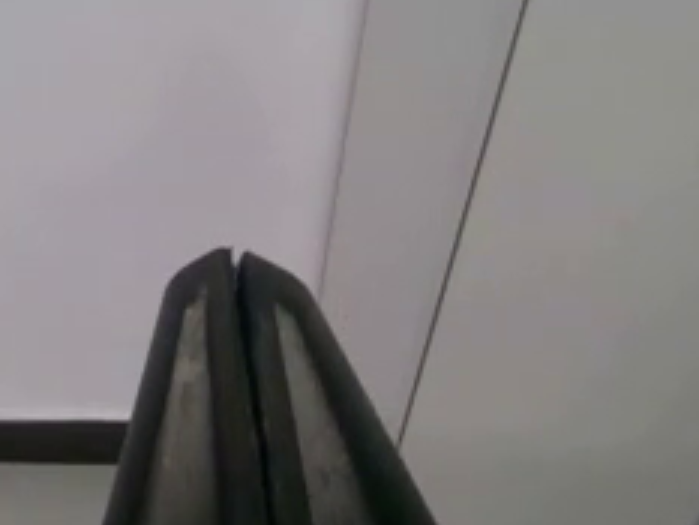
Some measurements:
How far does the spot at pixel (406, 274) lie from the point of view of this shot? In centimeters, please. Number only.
56.4
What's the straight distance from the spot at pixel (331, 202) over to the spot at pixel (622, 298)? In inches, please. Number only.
11.1
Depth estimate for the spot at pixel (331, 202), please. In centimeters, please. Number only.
76.3
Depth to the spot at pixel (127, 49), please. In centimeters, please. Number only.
65.9
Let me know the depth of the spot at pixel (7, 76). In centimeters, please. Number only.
65.5
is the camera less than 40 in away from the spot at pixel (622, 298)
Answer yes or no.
yes
